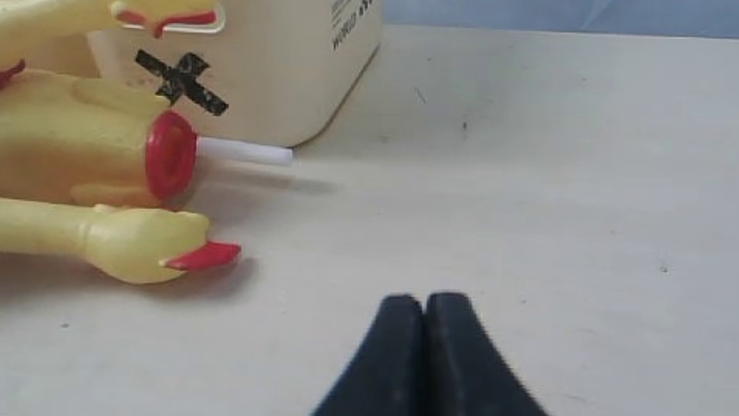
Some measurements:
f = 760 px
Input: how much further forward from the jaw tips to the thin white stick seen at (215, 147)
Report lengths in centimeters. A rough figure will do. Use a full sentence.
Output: The along-axis distance from the fingertips to the thin white stick seen at (215, 147) works out to 37 centimetres.
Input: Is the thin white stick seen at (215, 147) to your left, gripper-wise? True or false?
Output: true
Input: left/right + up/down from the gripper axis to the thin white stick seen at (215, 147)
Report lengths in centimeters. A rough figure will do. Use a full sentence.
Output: To center the thin white stick seen at (215, 147) on the tool axis, the gripper moves 13 centimetres to the left and 11 centimetres down.
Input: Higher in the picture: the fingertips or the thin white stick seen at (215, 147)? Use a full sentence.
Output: In the picture, the thin white stick seen at (215, 147) appears higher than the fingertips.
